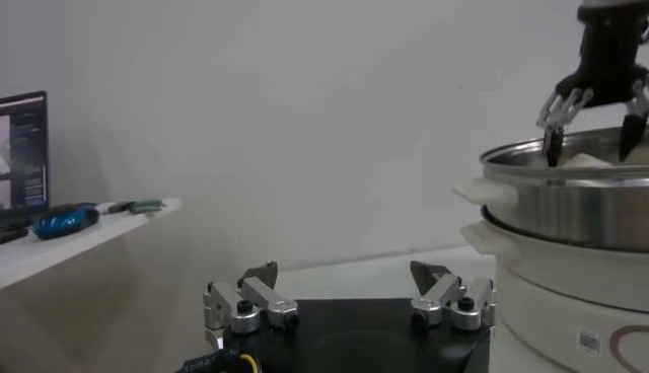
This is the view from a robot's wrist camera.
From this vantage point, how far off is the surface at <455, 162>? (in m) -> Close to 0.681 m.
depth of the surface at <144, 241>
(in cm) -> Maybe 76.7 cm.
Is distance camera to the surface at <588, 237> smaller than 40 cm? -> Yes
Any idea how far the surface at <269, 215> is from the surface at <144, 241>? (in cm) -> approx 30.5 cm
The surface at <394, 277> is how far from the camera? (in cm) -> About 61.3 cm from the camera.
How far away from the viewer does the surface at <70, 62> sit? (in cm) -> It's roughly 70.2 cm from the lens.
